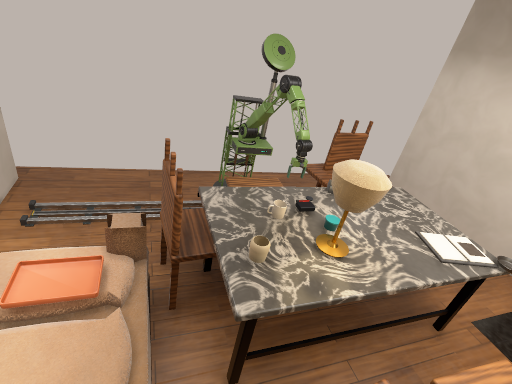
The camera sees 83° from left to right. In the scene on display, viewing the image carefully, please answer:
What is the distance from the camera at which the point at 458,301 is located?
2102 mm

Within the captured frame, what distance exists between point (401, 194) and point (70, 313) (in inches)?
100.33

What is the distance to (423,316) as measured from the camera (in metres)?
2.072

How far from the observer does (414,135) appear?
4.202 m

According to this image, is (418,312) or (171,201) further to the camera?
(418,312)

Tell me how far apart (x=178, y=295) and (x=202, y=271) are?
0.291m

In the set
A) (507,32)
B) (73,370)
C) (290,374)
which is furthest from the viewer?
(507,32)

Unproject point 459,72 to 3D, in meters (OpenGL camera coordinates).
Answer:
(2.555, 1.501, -3.600)

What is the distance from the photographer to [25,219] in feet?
7.713

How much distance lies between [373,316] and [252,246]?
144.3cm

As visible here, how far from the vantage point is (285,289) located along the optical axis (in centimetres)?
135.9

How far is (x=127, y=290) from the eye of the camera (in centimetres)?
151.4

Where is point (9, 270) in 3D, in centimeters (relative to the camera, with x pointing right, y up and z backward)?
(-124.3, -39.6, -144.5)

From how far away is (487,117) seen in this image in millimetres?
3309

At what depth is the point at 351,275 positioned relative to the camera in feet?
5.019

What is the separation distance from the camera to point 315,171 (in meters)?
3.228

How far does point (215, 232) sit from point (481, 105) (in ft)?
11.777

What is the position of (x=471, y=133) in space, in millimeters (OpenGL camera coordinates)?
(2609, 708, -3471)

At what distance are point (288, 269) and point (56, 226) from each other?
2096 mm

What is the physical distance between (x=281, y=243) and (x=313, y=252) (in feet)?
0.617

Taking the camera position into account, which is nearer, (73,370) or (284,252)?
(73,370)

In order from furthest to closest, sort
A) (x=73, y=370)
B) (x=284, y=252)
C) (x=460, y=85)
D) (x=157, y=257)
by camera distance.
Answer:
(x=460, y=85) > (x=157, y=257) > (x=284, y=252) > (x=73, y=370)

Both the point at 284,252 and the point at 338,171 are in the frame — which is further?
the point at 284,252
